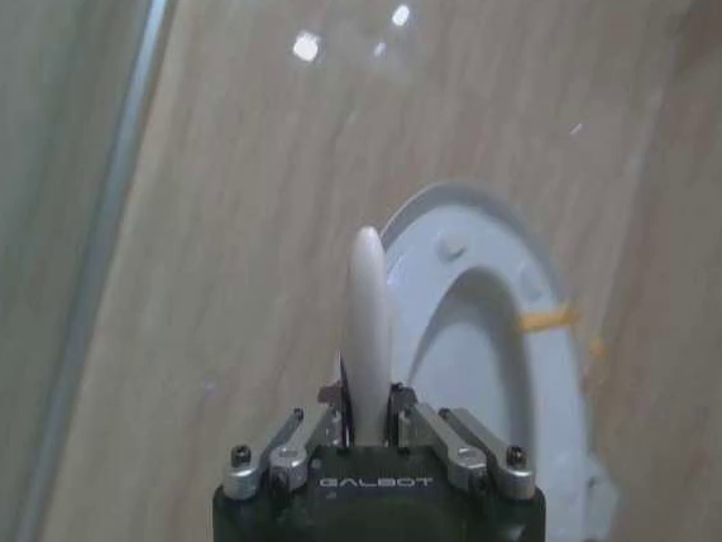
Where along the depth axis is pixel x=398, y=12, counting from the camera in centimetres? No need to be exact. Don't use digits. eighty-five centimetres
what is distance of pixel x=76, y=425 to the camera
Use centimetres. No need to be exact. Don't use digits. seventy-four centimetres
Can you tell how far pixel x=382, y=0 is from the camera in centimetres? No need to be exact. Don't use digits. eighty-four centimetres
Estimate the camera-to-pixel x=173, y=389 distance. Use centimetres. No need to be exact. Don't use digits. seventy-eight centimetres
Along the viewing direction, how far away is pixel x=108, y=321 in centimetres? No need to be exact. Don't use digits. seventy-five centimetres
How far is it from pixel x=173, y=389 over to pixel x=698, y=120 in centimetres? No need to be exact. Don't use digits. one hundred seventeen centimetres
